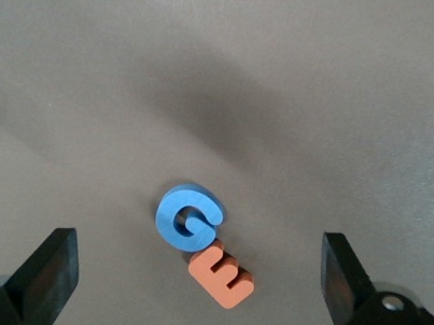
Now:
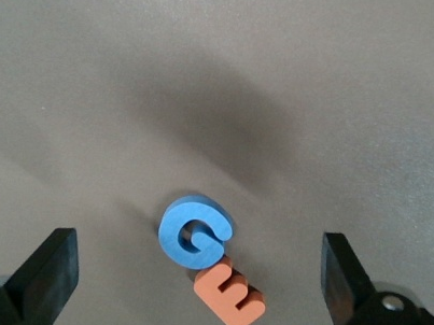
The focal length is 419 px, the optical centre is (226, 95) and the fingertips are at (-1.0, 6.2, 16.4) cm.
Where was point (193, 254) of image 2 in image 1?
[187, 238]
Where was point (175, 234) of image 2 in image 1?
[170, 219]
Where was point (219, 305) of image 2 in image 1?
[211, 284]
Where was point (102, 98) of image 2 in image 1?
[104, 95]
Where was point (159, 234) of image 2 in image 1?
[157, 219]
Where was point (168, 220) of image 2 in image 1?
[164, 206]
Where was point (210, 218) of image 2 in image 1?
[202, 205]
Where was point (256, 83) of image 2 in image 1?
[245, 80]
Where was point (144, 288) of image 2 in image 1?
[144, 270]
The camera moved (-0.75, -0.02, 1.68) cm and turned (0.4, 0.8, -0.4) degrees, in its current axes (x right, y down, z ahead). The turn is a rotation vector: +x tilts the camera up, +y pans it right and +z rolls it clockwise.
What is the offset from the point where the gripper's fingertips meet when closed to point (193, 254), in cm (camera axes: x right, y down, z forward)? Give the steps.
Same point in image 1: (187, 238)
Lens distortion: small
With the camera's turn undone = (187, 238) rotated by (-0.4, -0.8, 0.4) degrees = (180, 241)
Parallax in x = 180 - 193 = -13 px
Pixels from centre = 180 - 226 = -46 px
Depth = (focal length · move right - pixels from centre · move ahead) / parallax = (419 · (-0.75) - (-46) · 1.68) / (-13) = (-314.25 - (-77.28)) / (-13) = -236.97 / (-13) = 18.2 cm
Right of the camera = (x - centre x) · depth / focal length = (193 - 226) · 18.2 / 419 = -1.4 cm
Down from the camera = (y - centre y) · depth / focal length = (254 - 95) · 18.2 / 419 = 6.9 cm
From the fingertips = (right, down, depth) - fingertips = (-1.4, 6.9, 18.2) - (-1.0, 6.2, 16.4) = (-0.4, 0.7, 1.8) cm
If I closed now, would that point be between the fingertips? no
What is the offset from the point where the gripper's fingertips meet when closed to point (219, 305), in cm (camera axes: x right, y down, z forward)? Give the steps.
Same point in image 1: (211, 284)
Lens distortion: small
With the camera's turn undone = (211, 284) rotated by (-0.4, -0.8, 0.4) degrees = (204, 288)
Parallax in y = 288 - 305 = -17 px
Pixels from centre = 288 - 95 = 193 px
Depth = (focal length · move down - pixels from centre · move ahead) / parallax = (419 · (-0.02) - 193 · 1.68) / (-17) = (-8.38 - 324.24) / (-17) = -332.62 / (-17) = 19.6 cm
Right of the camera = (x - centre x) · depth / focal length = (219 - 226) · 19.6 / 419 = -0.3 cm
Down from the camera = (y - centre y) · depth / focal length = (305 - 95) · 19.6 / 419 = 9.8 cm
From the fingertips = (right, down, depth) - fingertips = (-0.3, 9.8, 19.6) - (-1.0, 6.2, 16.4) = (0.7, 3.6, 3.2) cm
If I closed now, would that point be between the fingertips? no
